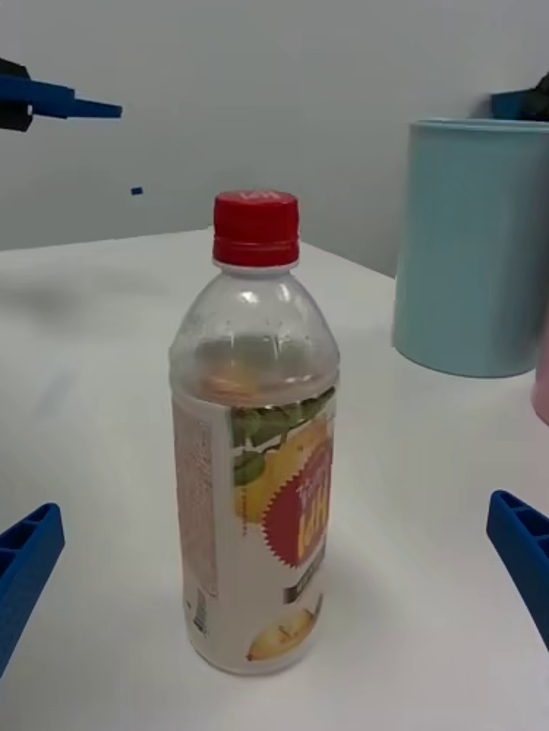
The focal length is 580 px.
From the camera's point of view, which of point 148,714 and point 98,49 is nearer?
point 148,714

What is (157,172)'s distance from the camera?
4.914 feet

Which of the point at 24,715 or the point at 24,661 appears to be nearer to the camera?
the point at 24,715

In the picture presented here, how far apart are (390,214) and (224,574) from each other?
1850 millimetres

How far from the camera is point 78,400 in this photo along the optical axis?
48.7 centimetres

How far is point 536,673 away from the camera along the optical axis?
0.868ft

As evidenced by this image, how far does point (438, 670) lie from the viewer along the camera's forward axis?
26.5cm

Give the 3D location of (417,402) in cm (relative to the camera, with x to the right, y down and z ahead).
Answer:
(12.3, 3.1, 49.7)

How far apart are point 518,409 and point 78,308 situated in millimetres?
499

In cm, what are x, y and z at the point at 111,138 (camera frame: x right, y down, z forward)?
(-40.6, -56.9, 141.6)

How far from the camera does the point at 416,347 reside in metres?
0.563

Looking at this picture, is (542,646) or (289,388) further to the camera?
(542,646)

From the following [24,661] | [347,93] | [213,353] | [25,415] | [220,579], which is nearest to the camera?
[213,353]

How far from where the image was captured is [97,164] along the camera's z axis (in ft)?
4.677

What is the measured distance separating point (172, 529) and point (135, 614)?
2.48 inches

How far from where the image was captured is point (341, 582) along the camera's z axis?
312 millimetres

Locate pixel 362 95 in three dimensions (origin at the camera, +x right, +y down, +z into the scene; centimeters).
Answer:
(26.5, -81.6, 171.2)

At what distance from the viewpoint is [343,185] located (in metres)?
1.796

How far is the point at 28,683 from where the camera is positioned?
25.5 cm

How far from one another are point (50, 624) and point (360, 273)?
660mm

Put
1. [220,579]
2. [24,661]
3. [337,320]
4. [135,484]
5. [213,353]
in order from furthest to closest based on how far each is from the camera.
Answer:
[337,320] → [135,484] → [24,661] → [220,579] → [213,353]

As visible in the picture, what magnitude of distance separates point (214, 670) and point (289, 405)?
0.465ft

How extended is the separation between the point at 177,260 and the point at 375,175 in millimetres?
1161
